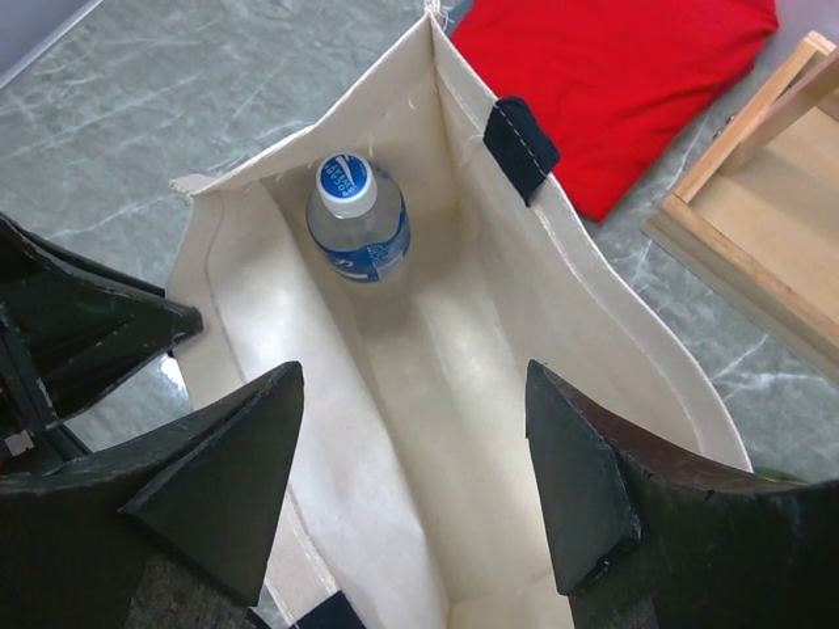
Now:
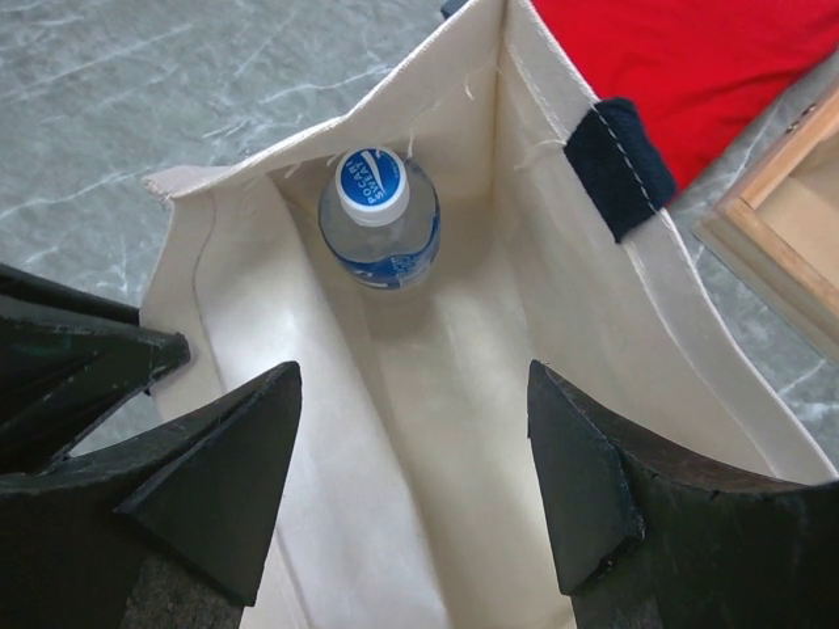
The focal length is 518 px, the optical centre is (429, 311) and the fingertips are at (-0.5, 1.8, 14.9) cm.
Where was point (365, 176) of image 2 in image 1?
[339, 176]
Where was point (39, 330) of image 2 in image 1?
[95, 289]
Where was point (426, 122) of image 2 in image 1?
[382, 130]
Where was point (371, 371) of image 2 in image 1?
[363, 362]
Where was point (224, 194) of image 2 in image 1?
[229, 195]
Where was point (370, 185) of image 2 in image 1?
[343, 182]
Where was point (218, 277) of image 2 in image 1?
[226, 265]
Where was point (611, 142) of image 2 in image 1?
[510, 129]
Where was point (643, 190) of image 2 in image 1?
[535, 161]
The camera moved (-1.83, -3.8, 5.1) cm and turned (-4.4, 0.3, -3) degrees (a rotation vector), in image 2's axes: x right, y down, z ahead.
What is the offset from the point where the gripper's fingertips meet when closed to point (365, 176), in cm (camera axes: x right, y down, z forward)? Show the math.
Same point in image 1: (339, 176)
Lens distortion: small
Without the rotation = (339, 176) rotated by (4.4, -0.3, 3) degrees = (342, 128)
Shift in y = 128 - 176 = -48 px
Pixels from centre = 128 - 311 = -183 px
Depth = (focal length · move down - pixels from centre · move ahead) / shift = (518 · (-3.8) - (-183) · 5.1) / (-48) = (-1968.4 - (-933.3)) / (-48) = -1035.1 / (-48) = 21.6 cm
Right of the camera = (x - centre x) · depth / focal length = (365 - 429) · 21.6 / 518 = -2.7 cm
Down from the camera = (y - centre y) · depth / focal length = (176 - 311) · 21.6 / 518 = -5.6 cm
Offset = (right, down, depth) - fingertips = (-2.7, -5.6, 21.6) - (-0.5, 1.8, 14.9) = (-2.2, -7.4, 6.7) cm
Would closing now pinch that exact spot? no
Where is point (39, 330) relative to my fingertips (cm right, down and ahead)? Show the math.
Same point in image 1: (95, 289)
Lens distortion: small
Without the rotation = (95, 289) rotated by (4.4, -0.3, 3) degrees = (91, 231)
Shift in y = 231 - 330 = -99 px
Pixels from centre = 231 - 311 = -80 px
Depth = (focal length · move down - pixels from centre · move ahead) / shift = (518 · (-3.8) - (-80) · 5.1) / (-99) = (-1968.4 - (-408)) / (-99) = -1560.4 / (-99) = 15.8 cm
Right of the camera ≈ -12.1 cm
Down from the camera ≈ 0.6 cm
Offset = (right, down, depth) - fingertips = (-12.1, 0.6, 15.8) - (-0.5, 1.8, 14.9) = (-11.6, -1.2, 0.9) cm
Would closing now pinch that exact spot? no
